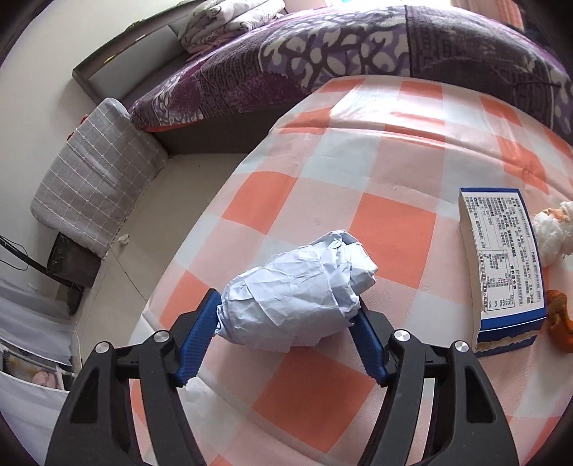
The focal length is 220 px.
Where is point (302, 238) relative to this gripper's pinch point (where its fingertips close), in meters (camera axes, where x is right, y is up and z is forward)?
(0.014, 0.034, 0.022)

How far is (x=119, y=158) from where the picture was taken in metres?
0.79

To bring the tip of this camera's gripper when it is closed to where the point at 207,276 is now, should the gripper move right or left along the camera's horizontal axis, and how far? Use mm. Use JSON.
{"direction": "left", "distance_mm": 59}

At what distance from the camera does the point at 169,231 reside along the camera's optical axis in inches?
27.27

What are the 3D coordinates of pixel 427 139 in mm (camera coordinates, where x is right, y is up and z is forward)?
(121, 81, 141)

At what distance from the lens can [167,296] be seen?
175 millimetres

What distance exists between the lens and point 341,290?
8.9 centimetres

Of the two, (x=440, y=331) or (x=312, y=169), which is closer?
(x=440, y=331)

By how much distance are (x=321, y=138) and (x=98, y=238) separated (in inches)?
44.25

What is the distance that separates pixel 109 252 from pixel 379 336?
117.6 centimetres

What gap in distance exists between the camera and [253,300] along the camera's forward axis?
0.316 ft

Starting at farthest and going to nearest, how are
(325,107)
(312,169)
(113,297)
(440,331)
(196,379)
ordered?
(113,297)
(325,107)
(312,169)
(196,379)
(440,331)

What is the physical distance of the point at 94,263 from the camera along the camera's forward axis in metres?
0.81

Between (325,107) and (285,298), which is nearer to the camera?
(285,298)

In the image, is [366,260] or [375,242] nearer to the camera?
[366,260]

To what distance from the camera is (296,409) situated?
10.0 centimetres

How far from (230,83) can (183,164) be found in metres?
0.58

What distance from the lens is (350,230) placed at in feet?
0.46

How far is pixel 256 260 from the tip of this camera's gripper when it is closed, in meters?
0.04

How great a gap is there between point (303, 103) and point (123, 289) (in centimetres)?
83.9

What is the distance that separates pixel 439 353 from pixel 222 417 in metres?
0.14

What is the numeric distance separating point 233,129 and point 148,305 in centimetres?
55.9

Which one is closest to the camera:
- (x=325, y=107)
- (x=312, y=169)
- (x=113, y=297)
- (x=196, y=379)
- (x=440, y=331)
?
(x=440, y=331)

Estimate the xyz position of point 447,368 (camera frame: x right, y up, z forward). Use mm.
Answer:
(62, -49, 54)

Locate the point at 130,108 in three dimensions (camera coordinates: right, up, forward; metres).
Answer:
(-0.793, 0.675, 0.802)

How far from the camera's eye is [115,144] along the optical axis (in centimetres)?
74.7

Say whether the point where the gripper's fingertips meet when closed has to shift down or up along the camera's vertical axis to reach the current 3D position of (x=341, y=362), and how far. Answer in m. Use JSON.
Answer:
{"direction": "down", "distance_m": 0.035}
